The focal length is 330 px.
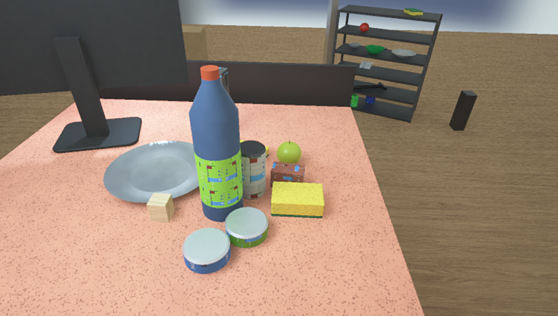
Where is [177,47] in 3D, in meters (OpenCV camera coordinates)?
(-0.271, -0.296, 0.871)

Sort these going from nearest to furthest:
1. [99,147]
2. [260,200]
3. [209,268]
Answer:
[209,268] < [260,200] < [99,147]

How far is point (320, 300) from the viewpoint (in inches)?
21.10

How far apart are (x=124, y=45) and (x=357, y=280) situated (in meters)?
0.782

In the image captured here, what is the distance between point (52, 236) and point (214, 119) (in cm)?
40.9

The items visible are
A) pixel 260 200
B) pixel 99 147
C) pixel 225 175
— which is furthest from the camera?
pixel 99 147

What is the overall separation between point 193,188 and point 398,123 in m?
1.995

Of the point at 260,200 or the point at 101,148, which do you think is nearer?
the point at 260,200

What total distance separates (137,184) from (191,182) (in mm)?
129

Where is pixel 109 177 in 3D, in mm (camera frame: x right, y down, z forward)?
(-400, 45, 762)

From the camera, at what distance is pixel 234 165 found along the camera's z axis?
615mm

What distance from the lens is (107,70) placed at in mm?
858

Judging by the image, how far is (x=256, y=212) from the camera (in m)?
0.653

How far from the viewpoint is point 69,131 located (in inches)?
37.22

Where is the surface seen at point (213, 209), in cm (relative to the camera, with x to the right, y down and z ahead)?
(-13.3, 10.4, 65.7)

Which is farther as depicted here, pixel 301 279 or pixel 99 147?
pixel 99 147

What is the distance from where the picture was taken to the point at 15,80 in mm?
818

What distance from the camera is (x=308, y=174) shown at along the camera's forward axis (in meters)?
0.821

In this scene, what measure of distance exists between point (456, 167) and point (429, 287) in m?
0.937

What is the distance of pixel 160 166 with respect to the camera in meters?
0.827

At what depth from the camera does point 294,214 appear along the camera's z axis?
691mm

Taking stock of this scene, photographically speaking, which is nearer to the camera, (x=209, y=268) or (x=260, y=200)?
(x=209, y=268)

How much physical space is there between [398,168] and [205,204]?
1515 millimetres
